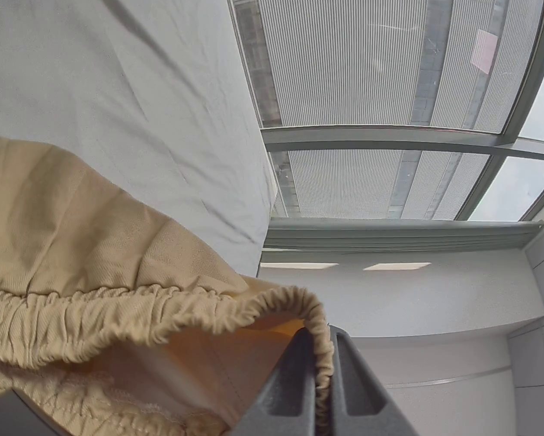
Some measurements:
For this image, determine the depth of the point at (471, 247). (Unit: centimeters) 162.7 cm.
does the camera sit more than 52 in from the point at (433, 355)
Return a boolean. True
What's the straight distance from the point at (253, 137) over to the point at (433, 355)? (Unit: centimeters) 255.6 cm.
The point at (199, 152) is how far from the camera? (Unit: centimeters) 71.4 cm.
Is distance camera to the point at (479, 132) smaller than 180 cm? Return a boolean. True
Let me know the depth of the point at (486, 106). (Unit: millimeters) 875 mm.
